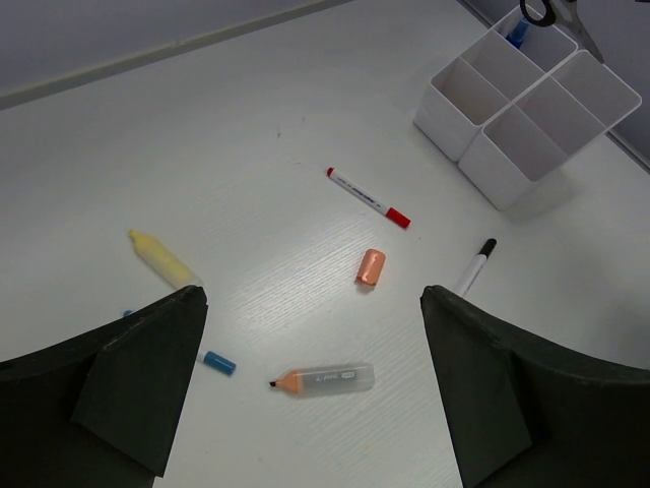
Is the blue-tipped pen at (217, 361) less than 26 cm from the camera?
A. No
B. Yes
A
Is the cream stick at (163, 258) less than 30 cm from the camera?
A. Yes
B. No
B
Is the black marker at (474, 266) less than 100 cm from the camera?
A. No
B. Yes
B
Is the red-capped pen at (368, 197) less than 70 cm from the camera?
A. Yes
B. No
A
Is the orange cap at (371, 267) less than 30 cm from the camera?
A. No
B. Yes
A
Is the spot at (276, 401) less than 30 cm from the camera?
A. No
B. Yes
A
